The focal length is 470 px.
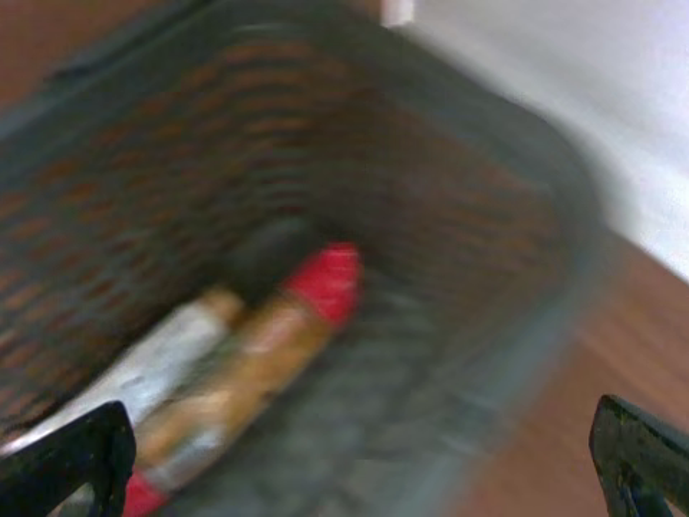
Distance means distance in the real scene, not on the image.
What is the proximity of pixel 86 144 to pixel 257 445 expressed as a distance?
0.277 meters

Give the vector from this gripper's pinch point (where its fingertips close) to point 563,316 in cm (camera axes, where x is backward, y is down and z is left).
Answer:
(-12.0, -0.7, -10.0)

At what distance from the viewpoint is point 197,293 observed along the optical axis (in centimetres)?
44.6

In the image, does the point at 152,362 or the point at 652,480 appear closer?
the point at 652,480

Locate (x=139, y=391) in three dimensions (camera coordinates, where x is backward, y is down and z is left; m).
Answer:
(-0.403, 0.113, 0.174)

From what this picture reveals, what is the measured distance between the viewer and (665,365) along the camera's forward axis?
473mm

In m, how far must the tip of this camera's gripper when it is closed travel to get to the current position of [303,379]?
0.363

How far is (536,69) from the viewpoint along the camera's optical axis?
534 mm

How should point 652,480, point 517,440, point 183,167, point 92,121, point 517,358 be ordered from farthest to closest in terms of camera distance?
point 517,440 → point 183,167 → point 92,121 → point 517,358 → point 652,480

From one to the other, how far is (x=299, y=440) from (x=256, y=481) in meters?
0.048

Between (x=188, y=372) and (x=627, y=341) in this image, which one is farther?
(x=627, y=341)

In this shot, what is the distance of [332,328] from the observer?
454 mm

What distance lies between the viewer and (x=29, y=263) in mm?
304

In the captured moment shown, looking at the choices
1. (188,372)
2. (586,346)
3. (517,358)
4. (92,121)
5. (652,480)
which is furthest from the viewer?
(586,346)

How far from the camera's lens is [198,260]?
1.406 feet

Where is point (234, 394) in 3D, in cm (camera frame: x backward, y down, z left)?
(-39.8, 11.5, 9.2)

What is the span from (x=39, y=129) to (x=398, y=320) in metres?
0.343

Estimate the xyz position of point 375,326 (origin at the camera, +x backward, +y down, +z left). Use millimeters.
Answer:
(-479, 70, -32)

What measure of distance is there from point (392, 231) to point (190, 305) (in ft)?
0.700

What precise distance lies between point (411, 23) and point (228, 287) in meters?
0.460

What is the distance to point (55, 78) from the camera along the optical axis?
25.0 cm

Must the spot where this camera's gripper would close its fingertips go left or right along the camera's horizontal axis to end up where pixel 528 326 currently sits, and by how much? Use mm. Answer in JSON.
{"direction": "right", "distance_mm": 82}

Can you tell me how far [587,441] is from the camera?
441mm

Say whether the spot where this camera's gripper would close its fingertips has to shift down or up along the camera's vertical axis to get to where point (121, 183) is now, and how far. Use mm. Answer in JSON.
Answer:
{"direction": "up", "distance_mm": 84}

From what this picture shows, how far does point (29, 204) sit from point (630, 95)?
1.737ft

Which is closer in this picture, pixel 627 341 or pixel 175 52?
pixel 175 52

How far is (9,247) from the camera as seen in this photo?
0.285 metres
